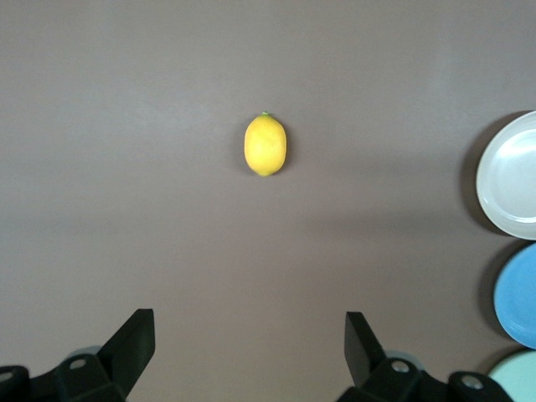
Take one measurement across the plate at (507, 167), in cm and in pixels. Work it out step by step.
Real size: about 16.5 cm
Edges: (506, 126), (506, 232)
Apparent size = 232 - 126 = 106 px
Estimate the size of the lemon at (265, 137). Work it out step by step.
Real size: about 9.4 cm
Edges: (265, 112), (265, 175)
Apparent size = 175 - 112 = 63 px
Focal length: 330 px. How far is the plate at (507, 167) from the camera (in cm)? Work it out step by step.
Depth = focal length * real size / apparent size = 330 * 16.5 / 106 = 51.4 cm
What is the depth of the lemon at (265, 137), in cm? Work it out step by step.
Depth = focal length * real size / apparent size = 330 * 9.4 / 63 = 49.2 cm
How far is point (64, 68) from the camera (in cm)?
50.5
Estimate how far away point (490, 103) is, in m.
0.492
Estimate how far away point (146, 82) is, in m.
0.505
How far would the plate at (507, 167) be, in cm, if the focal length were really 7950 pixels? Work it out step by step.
Depth = focal length * real size / apparent size = 7950 * 16.5 / 106 = 1237.5 cm
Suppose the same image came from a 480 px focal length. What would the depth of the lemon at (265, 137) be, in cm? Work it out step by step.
Depth = focal length * real size / apparent size = 480 * 9.4 / 63 = 71.6 cm
